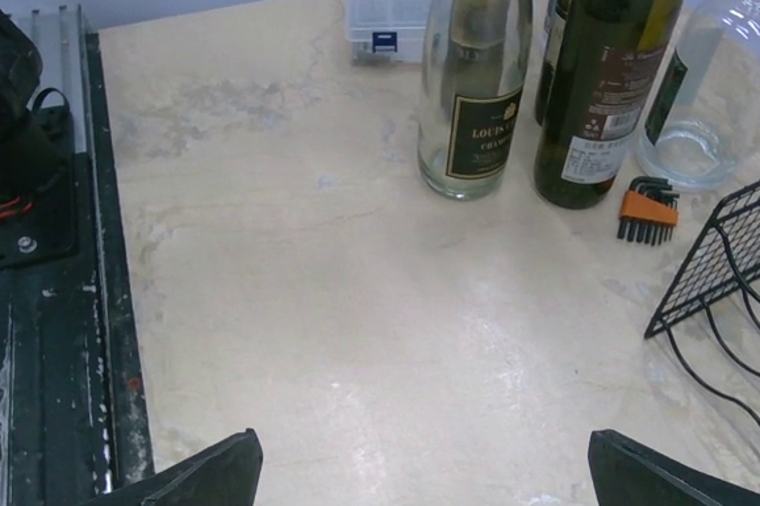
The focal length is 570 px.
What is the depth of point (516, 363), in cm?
43.1
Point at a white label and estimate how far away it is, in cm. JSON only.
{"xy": [596, 157], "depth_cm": 46.5}
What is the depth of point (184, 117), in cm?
58.3
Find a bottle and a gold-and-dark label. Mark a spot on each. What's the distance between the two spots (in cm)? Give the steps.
Bottle: at (479, 21), depth ≈ 38.6 cm
Gold-and-dark label: at (483, 124), depth ≈ 44.5 cm
Difference across the image ≈ 5.2 cm
Depth difference = 44.5 - 38.6 = 5.9 cm
Total distance = √(difference across the image² + depth difference²) = √(5.2² + 5.9²) = 7.9 cm
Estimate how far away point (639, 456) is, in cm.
11.3
